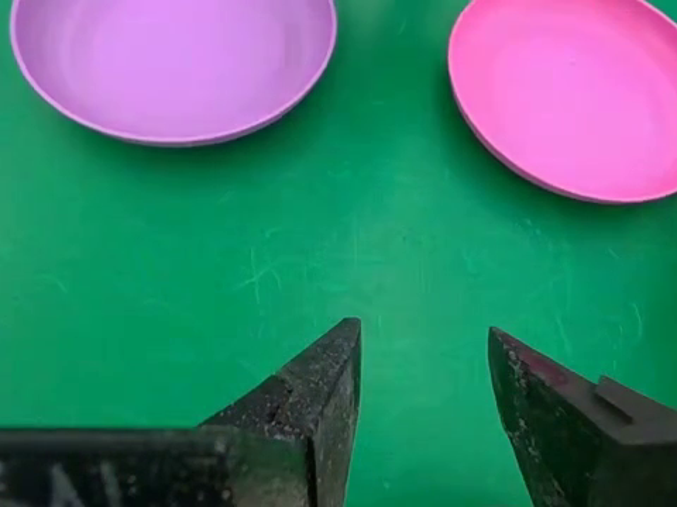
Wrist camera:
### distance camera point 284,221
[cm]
27.1 centimeters.

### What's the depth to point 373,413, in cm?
23.3 centimeters.

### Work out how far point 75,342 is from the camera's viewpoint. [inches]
9.5 inches.

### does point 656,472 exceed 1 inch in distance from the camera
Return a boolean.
True

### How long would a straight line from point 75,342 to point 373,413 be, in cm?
15.6 centimeters.

